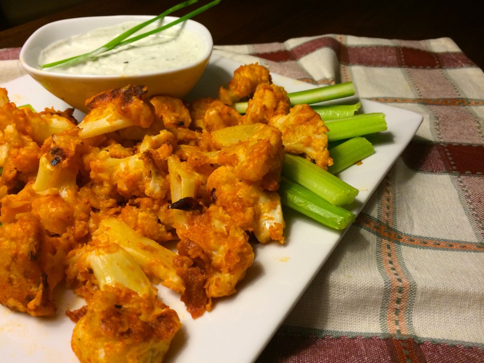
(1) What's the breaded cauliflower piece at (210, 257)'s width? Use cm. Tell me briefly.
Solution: About 3.6 centimeters, judging by the image.
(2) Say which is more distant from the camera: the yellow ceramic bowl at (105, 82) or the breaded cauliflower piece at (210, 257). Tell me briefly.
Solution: The yellow ceramic bowl.
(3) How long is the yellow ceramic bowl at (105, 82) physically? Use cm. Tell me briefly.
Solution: Approximately 11.3 centimeters.
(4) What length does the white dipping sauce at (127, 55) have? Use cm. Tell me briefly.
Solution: Around 10.5 centimeters long.
